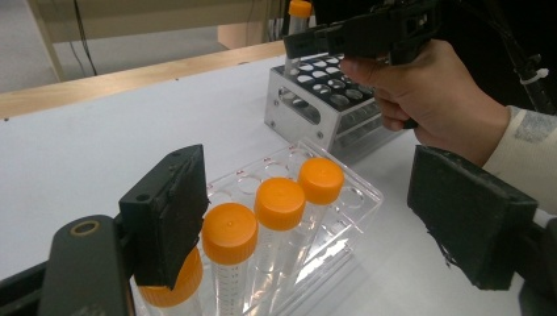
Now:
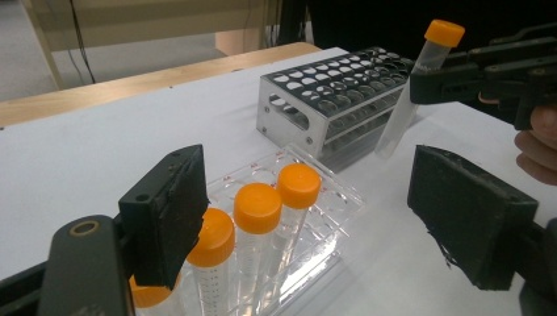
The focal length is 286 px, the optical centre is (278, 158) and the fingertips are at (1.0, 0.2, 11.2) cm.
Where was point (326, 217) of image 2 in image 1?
[340, 214]
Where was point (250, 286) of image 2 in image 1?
[264, 283]
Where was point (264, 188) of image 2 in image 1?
[287, 183]
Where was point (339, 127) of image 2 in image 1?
[350, 121]
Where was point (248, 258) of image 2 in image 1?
[265, 254]
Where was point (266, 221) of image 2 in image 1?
[289, 217]
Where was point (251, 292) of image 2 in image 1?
[265, 290]
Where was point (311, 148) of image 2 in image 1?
[322, 142]
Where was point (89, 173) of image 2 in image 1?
[97, 166]
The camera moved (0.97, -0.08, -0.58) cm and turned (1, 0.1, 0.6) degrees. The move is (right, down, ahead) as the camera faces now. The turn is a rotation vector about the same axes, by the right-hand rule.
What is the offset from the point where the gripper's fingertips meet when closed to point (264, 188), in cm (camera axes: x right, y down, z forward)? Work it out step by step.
In image 1: (287, 183)
Lens distortion: small
Corrected for the turn = (287, 183) rotated by (-1, -0.1, -0.6) degrees = (287, 188)
Parallax in x = 287 - 264 = 23 px
Pixels from centre = 287 - 278 = 9 px
Depth = (focal length * move right - pixels from centre * move ahead) / parallax = (286 * 0.97 - 9 * (-0.58)) / 23 = (277.42 - (-5.22)) / 23 = 282.64 / 23 = 12.3 cm
Right of the camera = (x - centre x) * depth / focal length = (264 - 278) * 12.3 / 286 = -0.6 cm
Down from the camera = (y - centre y) * depth / focal length = (188 - 158) * 12.3 / 286 = 1.3 cm
From the fingertips = (right, down, depth) - fingertips = (-0.6, 1.3, 12.3) - (1.0, 0.2, 11.2) = (-1.6, 1.1, 1.1) cm
Is that point where the fingertips would close? maybe
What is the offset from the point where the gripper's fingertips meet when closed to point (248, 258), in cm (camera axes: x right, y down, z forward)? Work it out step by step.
In image 1: (265, 254)
Lens distortion: small
Corrected for the turn = (265, 254) rotated by (-1, -0.1, -0.6) degrees = (265, 260)
Parallax in x = 265 - 248 = 17 px
Pixels from centre = 265 - 278 = -13 px
Depth = (focal length * move right - pixels from centre * move ahead) / parallax = (286 * 0.97 - (-13) * (-0.58)) / 17 = (277.42 - 7.54) / 17 = 269.88 / 17 = 15.9 cm
Right of the camera = (x - centre x) * depth / focal length = (248 - 278) * 15.9 / 286 = -1.7 cm
Down from the camera = (y - centre y) * depth / focal length = (258 - 158) * 15.9 / 286 = 5.6 cm
From the fingertips = (right, down, depth) - fingertips = (-1.7, 5.6, 15.9) - (1.0, 0.2, 11.2) = (-2.7, 5.4, 4.7) cm
Is that point where the fingertips would close? no
